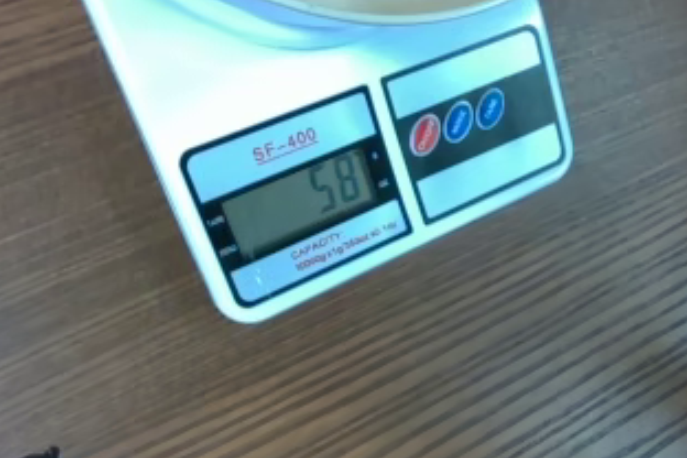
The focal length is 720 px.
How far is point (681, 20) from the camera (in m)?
0.326
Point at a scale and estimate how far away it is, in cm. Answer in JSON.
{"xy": [340, 142], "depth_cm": 24.2}
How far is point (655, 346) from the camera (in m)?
0.332
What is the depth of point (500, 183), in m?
0.275
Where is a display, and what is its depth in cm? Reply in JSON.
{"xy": [291, 208], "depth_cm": 23.9}
